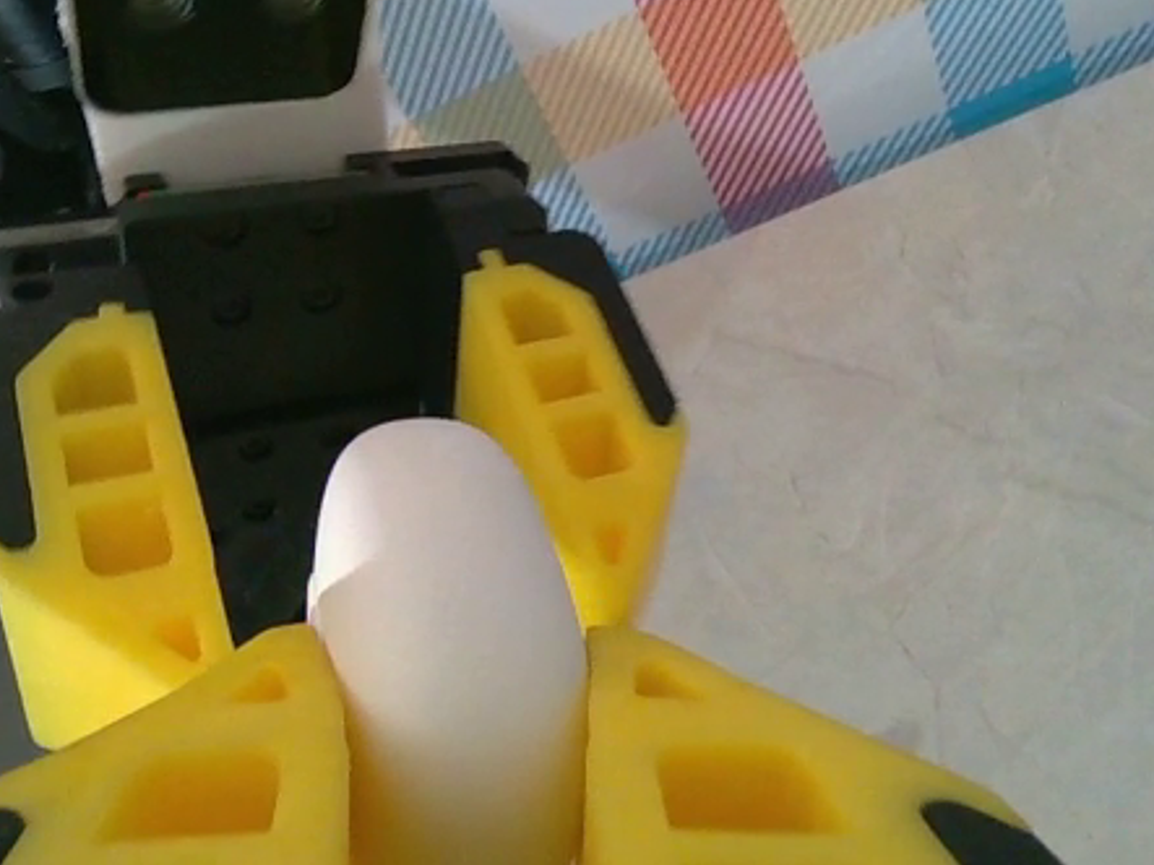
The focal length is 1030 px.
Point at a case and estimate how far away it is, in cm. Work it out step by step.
Pixel: (436, 673)
Edge pixels: (339, 676), (587, 676)
Apparent size = 587 - 339 = 248 px
True size ~ 2.0 cm
Distance from the camera = focal length * true size / apparent size = 1030 * 2.0 / 248 = 8.3 cm
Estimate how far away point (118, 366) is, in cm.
14.1
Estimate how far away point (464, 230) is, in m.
0.170
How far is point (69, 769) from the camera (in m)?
0.068
